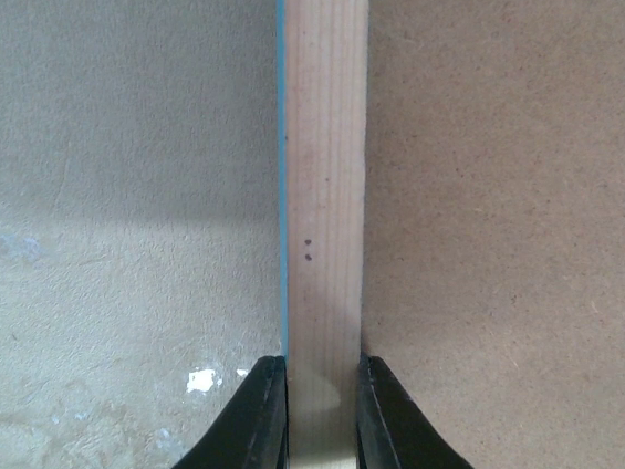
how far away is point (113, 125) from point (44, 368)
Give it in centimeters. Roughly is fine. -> Estimated: 9 centimeters.
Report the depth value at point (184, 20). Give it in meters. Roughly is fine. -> It's 0.13 meters away.
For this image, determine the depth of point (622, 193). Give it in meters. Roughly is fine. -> It's roughly 0.14 meters from the lens.
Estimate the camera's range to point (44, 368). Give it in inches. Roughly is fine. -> That's 6 inches.
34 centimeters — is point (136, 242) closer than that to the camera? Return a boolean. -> True
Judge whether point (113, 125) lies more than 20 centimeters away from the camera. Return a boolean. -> False
